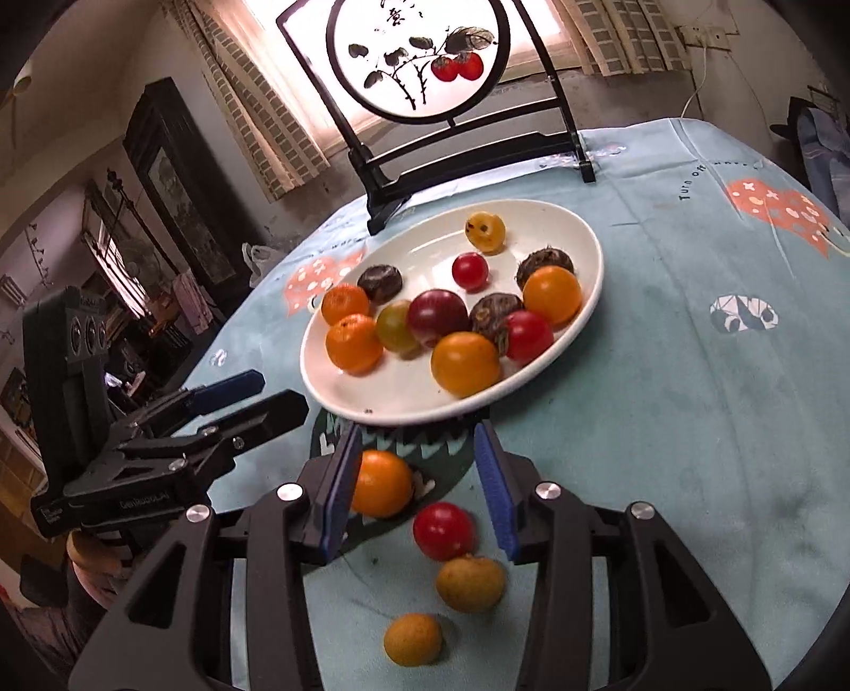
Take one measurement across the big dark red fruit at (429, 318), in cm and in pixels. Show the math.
Physical span ≈ 3.9 cm
Endpoints: (408, 329), (464, 302)
Span in the image = √((464 - 408)² + (329 - 302)²) = 62 px
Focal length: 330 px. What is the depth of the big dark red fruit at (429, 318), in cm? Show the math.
Distance from the camera = focal length · physical span / span in the image = 330 · 3.9 / 62 = 20.8 cm
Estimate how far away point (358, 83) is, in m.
0.406
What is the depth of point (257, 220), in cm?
149.6
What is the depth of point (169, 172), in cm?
113.3
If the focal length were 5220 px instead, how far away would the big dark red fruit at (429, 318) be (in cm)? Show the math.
Distance from the camera = focal length · physical span / span in the image = 5220 · 3.9 / 62 = 328.4 cm
